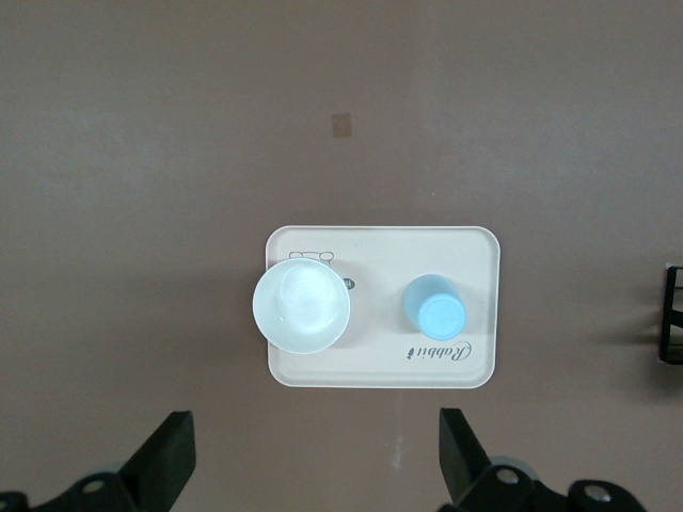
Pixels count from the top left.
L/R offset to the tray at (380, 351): Right: 58 millimetres.
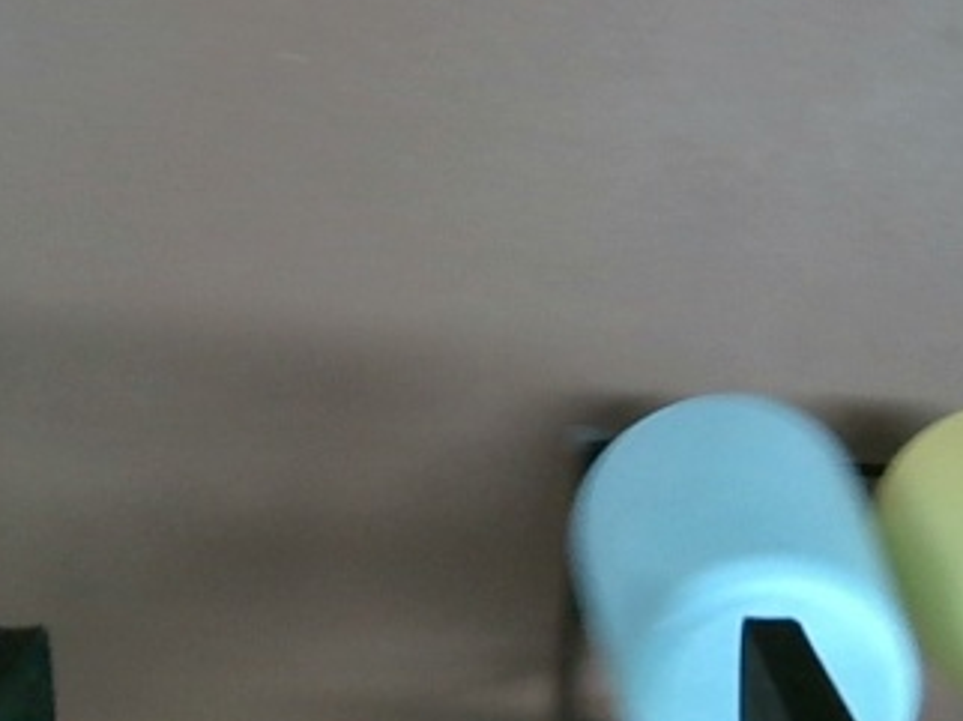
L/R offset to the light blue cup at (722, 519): Right: 64 millimetres.
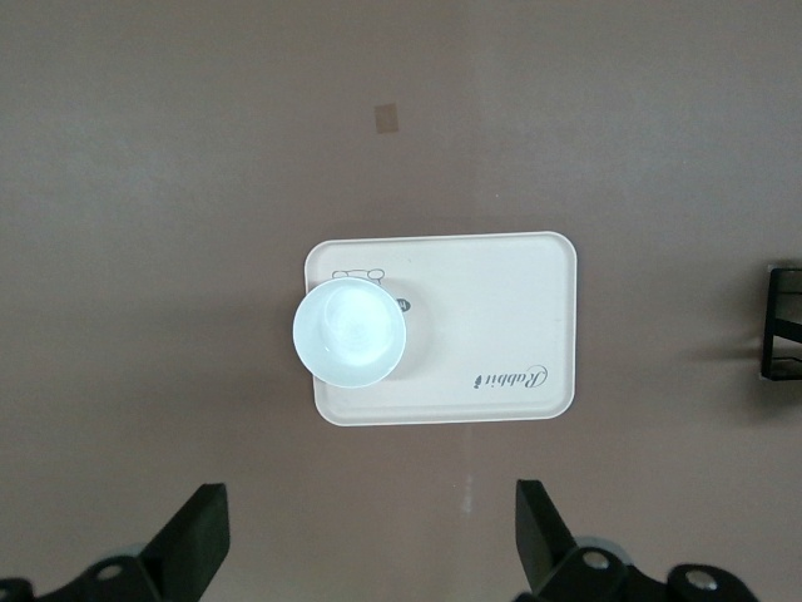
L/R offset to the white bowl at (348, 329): Left: 54 millimetres.
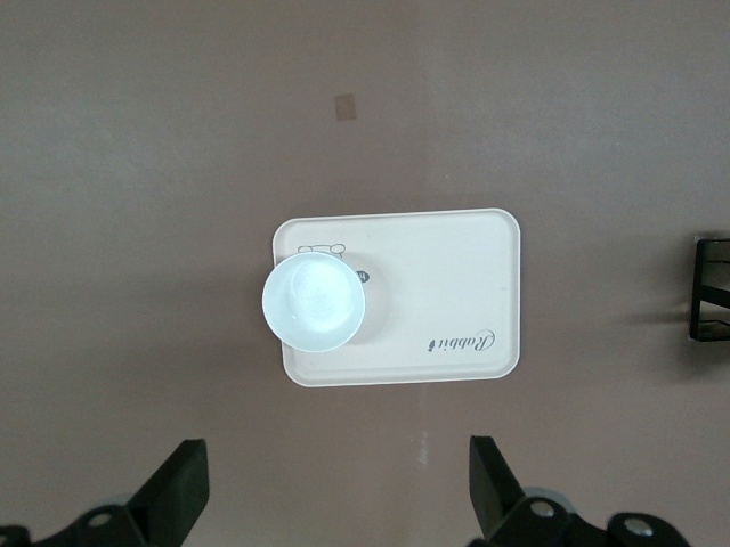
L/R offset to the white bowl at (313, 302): Left: 60 millimetres.
